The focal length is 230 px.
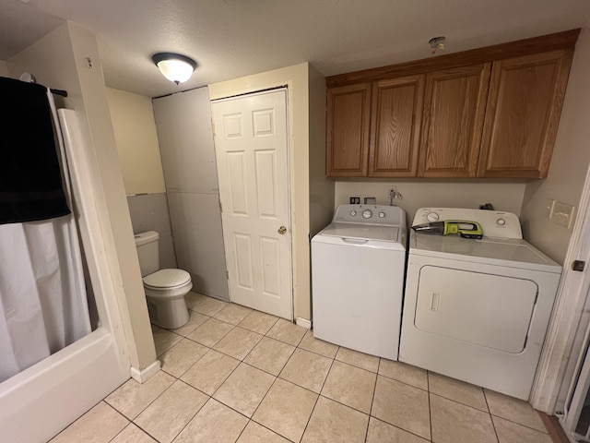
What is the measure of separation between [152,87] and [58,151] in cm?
108

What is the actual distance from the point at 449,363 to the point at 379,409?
0.56m

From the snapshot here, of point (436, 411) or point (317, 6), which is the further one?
point (436, 411)

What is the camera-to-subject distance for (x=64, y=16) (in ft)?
3.61

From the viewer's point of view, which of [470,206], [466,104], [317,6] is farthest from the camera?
[470,206]

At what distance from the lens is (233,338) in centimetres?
201

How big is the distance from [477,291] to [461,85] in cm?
135

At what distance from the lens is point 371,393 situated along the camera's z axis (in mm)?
1507

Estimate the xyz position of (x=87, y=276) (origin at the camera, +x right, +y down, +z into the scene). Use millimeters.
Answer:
(-1397, 369, 1553)

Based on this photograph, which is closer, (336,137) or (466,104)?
(466,104)

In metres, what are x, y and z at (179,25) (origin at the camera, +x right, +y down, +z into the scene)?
(-0.60, -1.01, 1.19)

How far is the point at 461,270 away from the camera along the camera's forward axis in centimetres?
139

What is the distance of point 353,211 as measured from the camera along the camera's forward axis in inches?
84.4

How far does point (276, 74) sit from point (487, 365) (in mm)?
2440

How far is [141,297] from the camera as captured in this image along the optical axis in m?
1.56

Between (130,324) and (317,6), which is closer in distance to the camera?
(317,6)

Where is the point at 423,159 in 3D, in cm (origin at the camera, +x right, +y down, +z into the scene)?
(99, -48, 177)

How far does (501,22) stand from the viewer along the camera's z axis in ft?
3.99

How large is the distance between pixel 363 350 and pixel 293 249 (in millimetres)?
959

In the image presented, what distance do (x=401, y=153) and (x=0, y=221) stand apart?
8.00 ft

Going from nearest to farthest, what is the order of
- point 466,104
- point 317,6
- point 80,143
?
point 317,6 < point 80,143 < point 466,104

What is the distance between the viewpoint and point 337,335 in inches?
73.3

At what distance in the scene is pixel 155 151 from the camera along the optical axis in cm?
242
